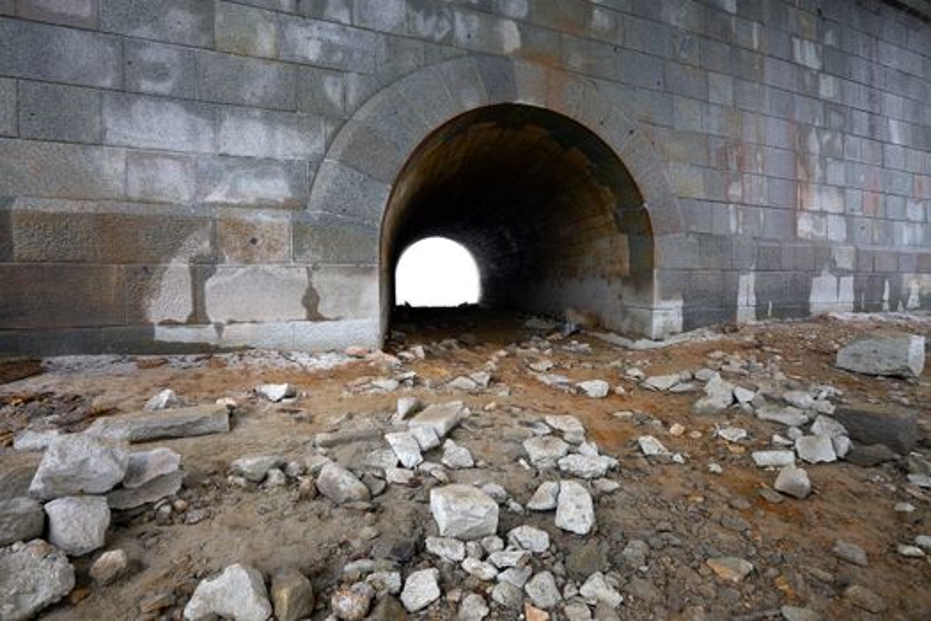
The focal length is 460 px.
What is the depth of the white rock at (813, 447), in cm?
252.1
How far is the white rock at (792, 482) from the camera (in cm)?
219.3
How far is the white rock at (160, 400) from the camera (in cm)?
256.4
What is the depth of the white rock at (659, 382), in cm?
376.2
